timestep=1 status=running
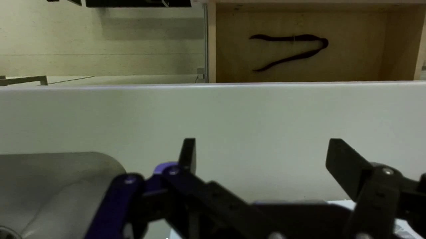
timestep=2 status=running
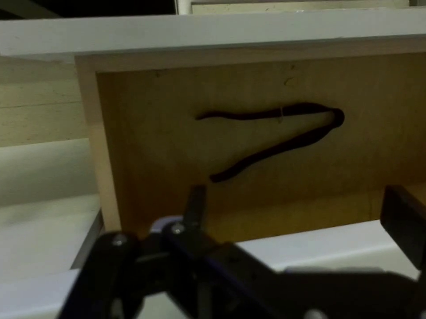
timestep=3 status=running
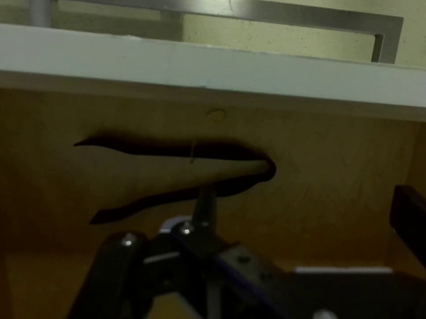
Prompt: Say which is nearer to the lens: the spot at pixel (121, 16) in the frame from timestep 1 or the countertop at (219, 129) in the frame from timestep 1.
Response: the countertop at (219, 129) in the frame from timestep 1

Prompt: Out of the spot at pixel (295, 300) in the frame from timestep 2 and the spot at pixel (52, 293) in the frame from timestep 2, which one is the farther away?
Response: the spot at pixel (52, 293) in the frame from timestep 2

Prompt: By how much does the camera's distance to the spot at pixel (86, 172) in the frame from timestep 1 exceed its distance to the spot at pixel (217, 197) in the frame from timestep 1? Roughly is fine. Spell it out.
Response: fourteen inches

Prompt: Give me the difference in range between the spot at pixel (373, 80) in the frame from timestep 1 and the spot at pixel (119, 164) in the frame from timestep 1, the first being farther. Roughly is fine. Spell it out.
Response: six inches

